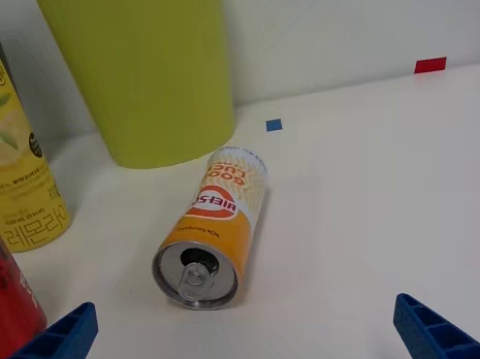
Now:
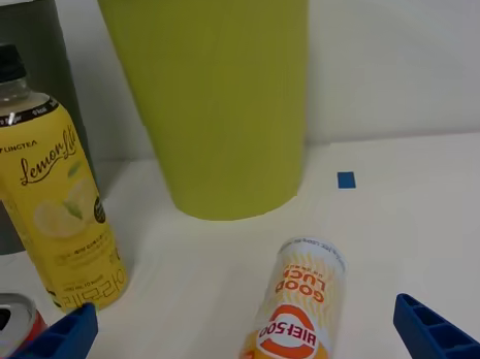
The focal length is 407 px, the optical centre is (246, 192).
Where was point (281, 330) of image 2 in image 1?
[203, 200]
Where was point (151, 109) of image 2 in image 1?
[80, 62]
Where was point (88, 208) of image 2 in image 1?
[22, 140]
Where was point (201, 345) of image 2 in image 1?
[142, 252]
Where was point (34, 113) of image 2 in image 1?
out of view
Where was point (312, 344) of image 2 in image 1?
[232, 209]
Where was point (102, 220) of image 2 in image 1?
[39, 154]
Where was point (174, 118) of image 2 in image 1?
[103, 66]
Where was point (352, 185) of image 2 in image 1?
[279, 127]
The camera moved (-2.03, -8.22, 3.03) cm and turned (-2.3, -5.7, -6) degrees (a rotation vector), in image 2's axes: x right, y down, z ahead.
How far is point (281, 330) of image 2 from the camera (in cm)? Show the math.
Same point in image 1: (203, 200)
Lens distortion: small
With the camera's turn undone = (203, 200) rotated by (2.3, 5.7, 6) degrees = (244, 181)
Parallax in y = 181 − 330 = -149 px
Pixels from centre = 181 − 192 = -11 px
Depth = (focal length × move down − pixels from centre × move ahead) / parallax = (407 × (-8.22) − (-11) × 3.03) / (-149) = (-3345.54 − (-33.33)) / (-149) = -3312.21 / (-149) = 22.2 cm
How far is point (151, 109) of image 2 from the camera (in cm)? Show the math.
Same point in image 1: (80, 62)
Lens distortion: small
With the camera's turn undone = (80, 62) rotated by (2.3, 5.7, 6) degrees = (138, 34)
Parallax in y = 34 − 109 = -75 px
Pixels from centre = 34 − 192 = -158 px
Depth = (focal length × move down − pixels from centre × move ahead) / parallax = (407 × (-8.22) − (-158) × 3.03) / (-75) = (-3345.54 − (-478.74)) / (-75) = -2866.8 / (-75) = 38.2 cm
